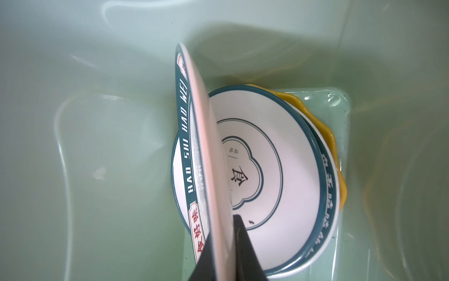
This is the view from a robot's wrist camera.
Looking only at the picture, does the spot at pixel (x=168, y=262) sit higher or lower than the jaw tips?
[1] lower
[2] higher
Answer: [1]
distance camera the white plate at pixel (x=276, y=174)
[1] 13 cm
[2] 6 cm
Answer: [1]
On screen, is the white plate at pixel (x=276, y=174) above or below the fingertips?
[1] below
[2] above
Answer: [2]
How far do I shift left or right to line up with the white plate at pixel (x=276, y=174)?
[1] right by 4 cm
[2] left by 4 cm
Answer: [1]
